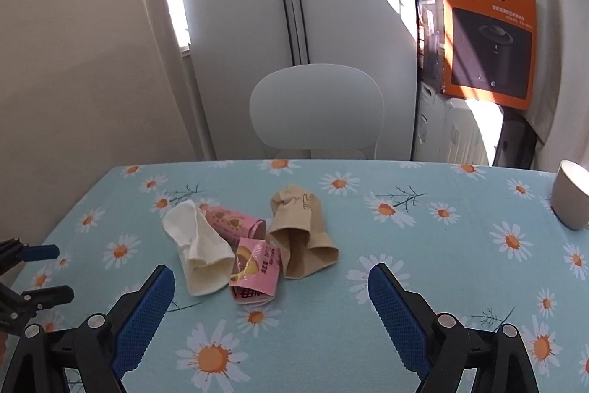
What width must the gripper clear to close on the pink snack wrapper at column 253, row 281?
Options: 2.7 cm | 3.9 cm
3.9 cm
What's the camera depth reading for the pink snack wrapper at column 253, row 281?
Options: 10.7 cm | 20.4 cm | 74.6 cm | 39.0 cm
20.4 cm
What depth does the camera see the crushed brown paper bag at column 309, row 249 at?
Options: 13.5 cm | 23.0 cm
23.0 cm
